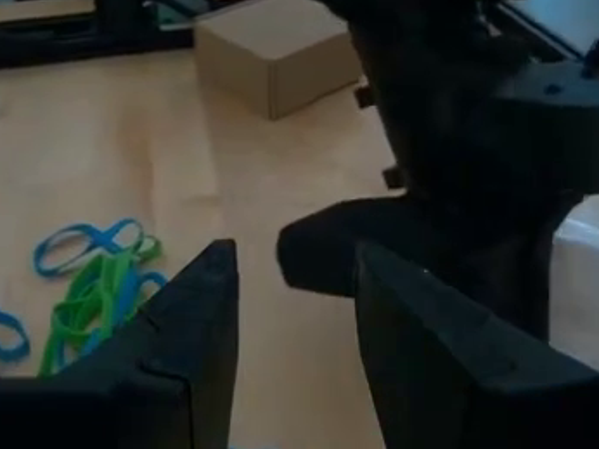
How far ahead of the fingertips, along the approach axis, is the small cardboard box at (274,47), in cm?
33.6 cm
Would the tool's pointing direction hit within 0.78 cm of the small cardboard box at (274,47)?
No
